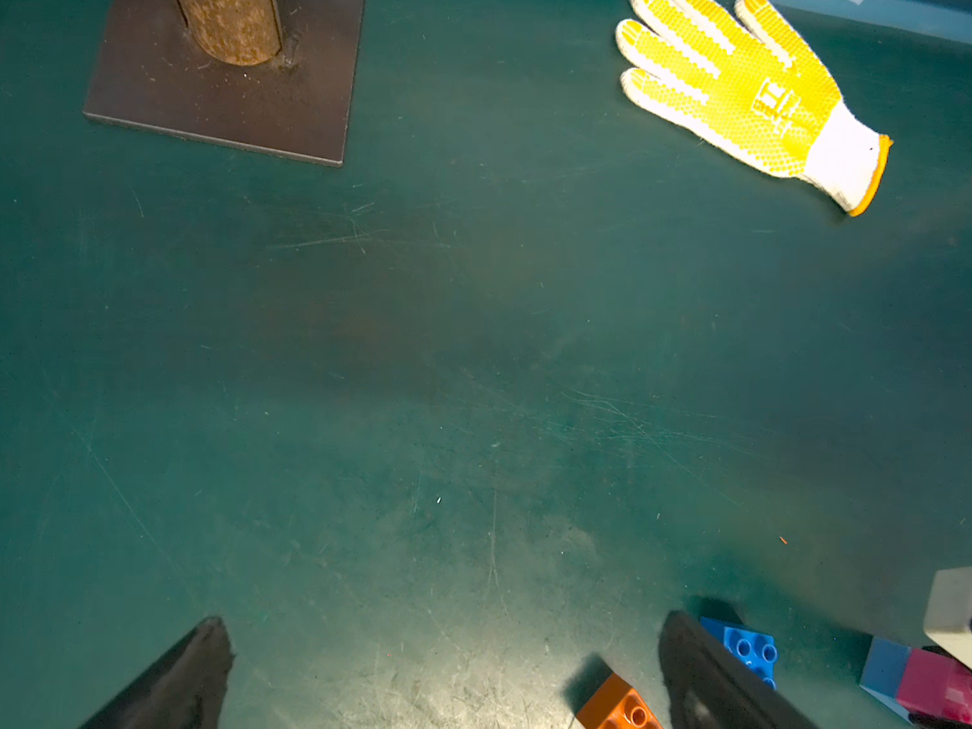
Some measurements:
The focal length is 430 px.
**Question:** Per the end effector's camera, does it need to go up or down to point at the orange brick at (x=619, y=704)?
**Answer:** Down, toward the orange brick at (x=619, y=704).

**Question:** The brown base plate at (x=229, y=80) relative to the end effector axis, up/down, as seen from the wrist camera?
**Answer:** Should be 4.5 inches up.

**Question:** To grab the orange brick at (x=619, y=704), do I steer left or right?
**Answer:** It's right for the orange brick at (x=619, y=704).

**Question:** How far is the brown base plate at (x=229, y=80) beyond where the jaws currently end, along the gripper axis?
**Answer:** 9.8 inches along the approach axis.

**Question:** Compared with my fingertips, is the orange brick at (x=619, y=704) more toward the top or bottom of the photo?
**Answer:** The orange brick at (x=619, y=704) is closer to the bottom edge than the fingertips.

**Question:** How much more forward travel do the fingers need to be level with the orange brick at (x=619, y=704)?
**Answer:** About 2.4 inches.

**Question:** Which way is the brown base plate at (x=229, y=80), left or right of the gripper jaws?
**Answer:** Pretty sure it's left.

